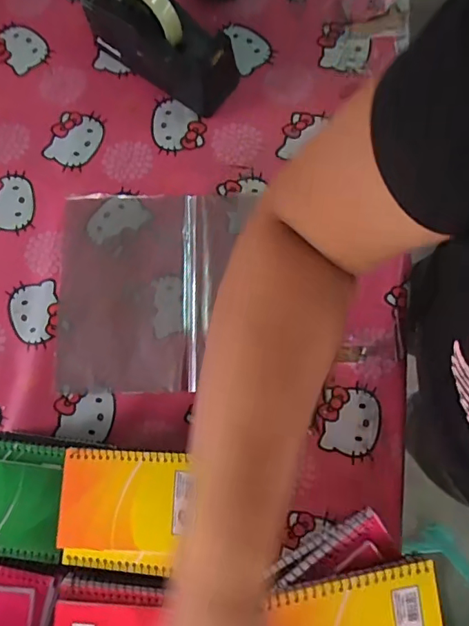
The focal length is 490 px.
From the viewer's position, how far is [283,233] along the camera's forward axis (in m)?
0.295

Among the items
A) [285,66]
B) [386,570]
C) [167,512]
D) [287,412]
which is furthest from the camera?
[285,66]

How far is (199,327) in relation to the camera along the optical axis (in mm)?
594

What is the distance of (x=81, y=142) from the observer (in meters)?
0.664

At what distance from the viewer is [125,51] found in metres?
0.640

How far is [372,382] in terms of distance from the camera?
0.594m

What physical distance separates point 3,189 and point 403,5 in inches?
24.11

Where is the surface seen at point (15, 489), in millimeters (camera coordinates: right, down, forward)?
(-201, 162, 448)

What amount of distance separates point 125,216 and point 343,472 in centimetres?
41.5

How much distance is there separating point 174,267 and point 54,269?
0.505 feet

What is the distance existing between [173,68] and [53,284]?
311mm

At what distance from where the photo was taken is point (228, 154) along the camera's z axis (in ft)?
2.162

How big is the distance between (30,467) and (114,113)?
47.2 centimetres

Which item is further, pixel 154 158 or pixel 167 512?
pixel 154 158

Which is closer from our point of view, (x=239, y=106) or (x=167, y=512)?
(x=167, y=512)

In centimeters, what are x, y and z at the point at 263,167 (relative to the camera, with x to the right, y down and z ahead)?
(3.7, -19.2, 65.4)

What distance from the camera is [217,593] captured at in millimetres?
249

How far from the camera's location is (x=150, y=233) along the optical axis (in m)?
0.644

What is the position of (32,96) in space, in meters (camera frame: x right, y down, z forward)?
(-0.279, -0.299, 0.678)

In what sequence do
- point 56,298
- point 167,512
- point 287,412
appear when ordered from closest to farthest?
point 287,412 < point 167,512 < point 56,298

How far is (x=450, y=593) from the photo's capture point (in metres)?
1.307

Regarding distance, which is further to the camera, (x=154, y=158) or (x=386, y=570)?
(x=154, y=158)
